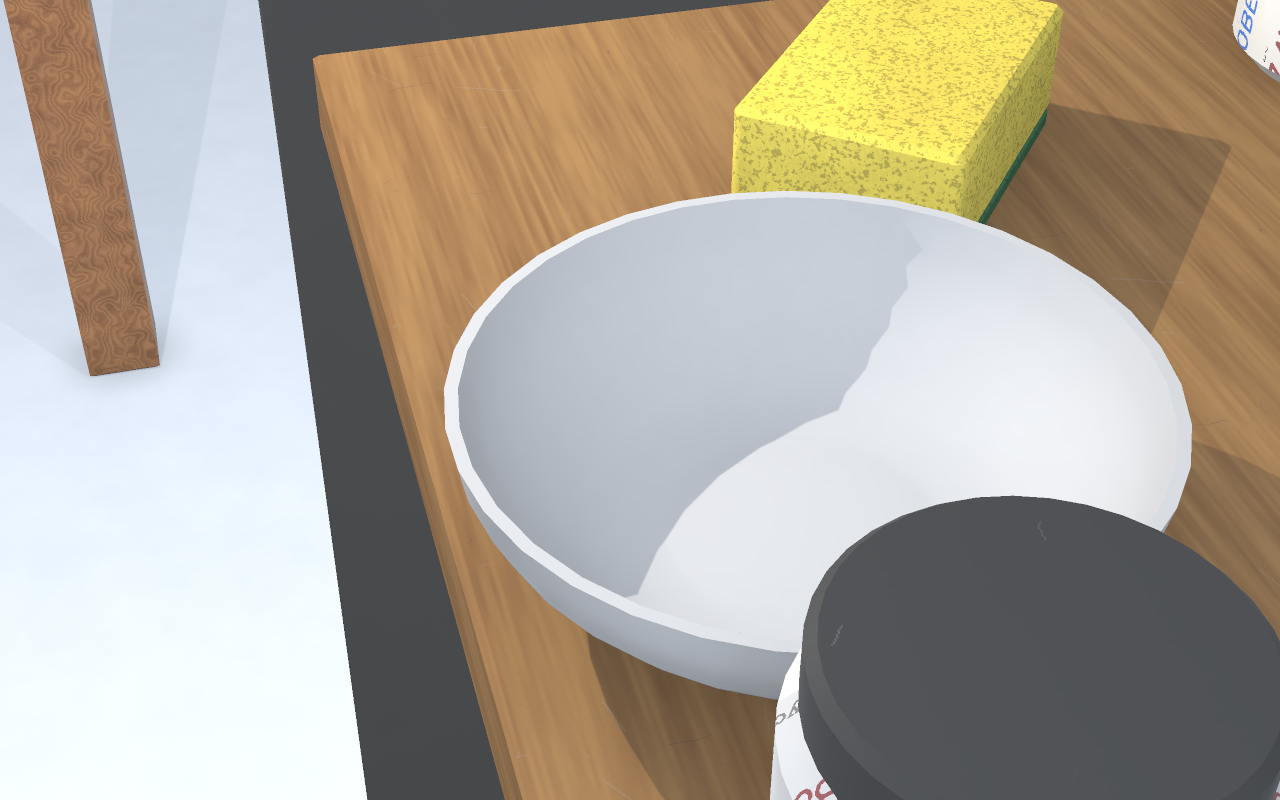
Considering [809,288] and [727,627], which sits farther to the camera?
[809,288]

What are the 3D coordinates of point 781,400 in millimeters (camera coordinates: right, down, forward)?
(35, 0, 454)

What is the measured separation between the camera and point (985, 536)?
27.9 cm

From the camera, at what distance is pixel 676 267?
1.492 feet

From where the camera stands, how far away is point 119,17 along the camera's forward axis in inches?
86.52

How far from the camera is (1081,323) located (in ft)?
1.40

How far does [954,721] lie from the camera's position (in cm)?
25.0

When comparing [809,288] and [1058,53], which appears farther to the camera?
[1058,53]

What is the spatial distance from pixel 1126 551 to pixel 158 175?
1755 mm

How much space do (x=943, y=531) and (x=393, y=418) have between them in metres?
0.57

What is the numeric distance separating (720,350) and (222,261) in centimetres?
140.4

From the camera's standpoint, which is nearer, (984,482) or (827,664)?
(827,664)

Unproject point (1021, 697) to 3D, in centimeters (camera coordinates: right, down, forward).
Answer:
(5.3, 4.1, 25.3)

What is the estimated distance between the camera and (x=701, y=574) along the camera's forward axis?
40.7 centimetres

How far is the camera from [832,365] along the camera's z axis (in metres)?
0.46

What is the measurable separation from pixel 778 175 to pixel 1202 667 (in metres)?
0.27

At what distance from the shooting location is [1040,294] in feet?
1.43
